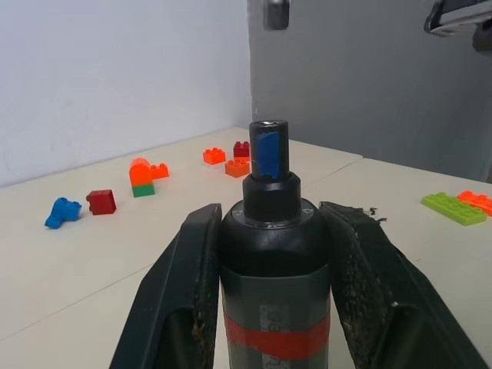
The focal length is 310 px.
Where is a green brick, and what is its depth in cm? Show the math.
Location: (146, 190)
Endpoints: (133, 192), (154, 189)
Apparent span = √((154 - 133)² + (192 - 189)²) = 21 px
Actual span ≈ 3.1 cm
Depth = focal length × actual span / apparent span = 310 × 3.1 / 21 = 45.8 cm
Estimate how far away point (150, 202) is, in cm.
44.7
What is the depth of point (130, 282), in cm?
28.7
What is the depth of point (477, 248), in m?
0.303
